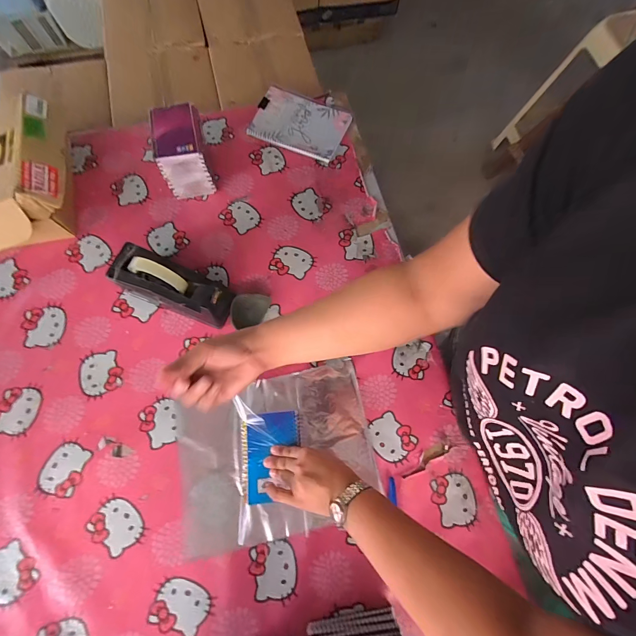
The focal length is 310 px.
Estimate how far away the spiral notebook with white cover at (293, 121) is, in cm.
77.2
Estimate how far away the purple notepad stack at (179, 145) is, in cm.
66.5
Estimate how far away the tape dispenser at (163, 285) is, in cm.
58.1
